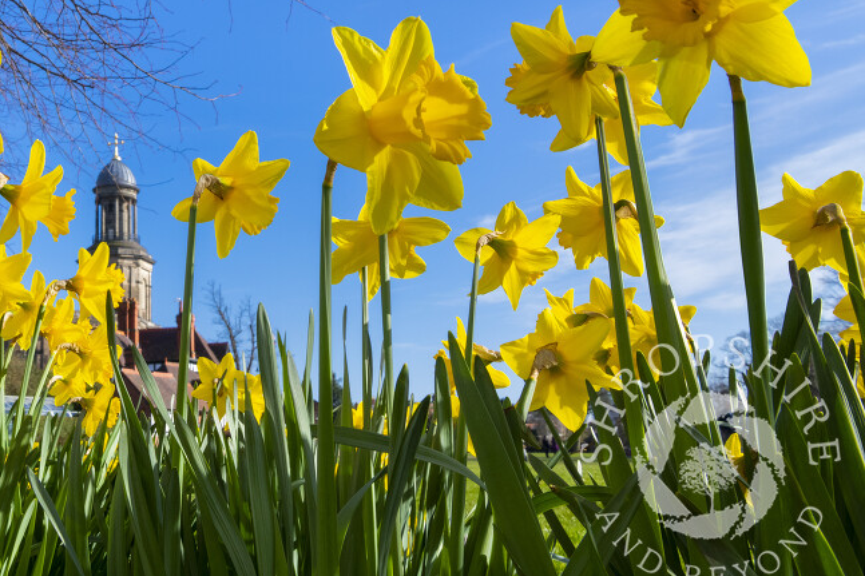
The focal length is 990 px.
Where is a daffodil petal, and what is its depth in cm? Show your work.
Location: (762, 52)
Edge pixels: (715, 44), (808, 59)
Size in pixels = √((808 - 715)² + (59 - 44)²) = 94 px
Actual size ≈ 4.2 cm
Depth = focal length · actual size / size in pixels = 990 · 4.2 / 94 = 44.2 cm
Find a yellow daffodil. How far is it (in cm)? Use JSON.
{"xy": [714, 2], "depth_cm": 45.4}
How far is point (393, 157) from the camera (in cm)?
50.6
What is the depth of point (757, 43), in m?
0.451
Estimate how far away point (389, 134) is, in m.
0.494
